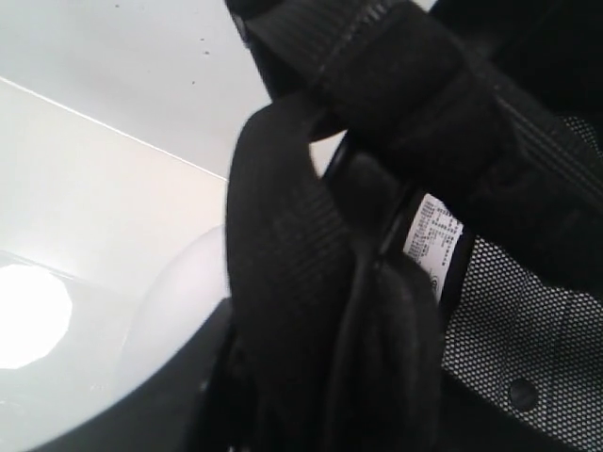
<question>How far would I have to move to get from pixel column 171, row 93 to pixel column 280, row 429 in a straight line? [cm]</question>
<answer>Estimated: 69.4 centimetres.</answer>
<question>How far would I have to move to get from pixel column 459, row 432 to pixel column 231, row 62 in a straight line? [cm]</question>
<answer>Estimated: 63.1 centimetres.</answer>
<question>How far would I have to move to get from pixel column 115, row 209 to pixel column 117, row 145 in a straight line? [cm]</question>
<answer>Estimated: 10.5 centimetres.</answer>
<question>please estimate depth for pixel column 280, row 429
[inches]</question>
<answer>Roughly 2.5 inches.</answer>
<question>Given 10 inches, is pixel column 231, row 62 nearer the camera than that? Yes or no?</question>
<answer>no</answer>
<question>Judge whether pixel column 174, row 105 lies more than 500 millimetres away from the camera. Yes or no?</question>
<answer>yes</answer>
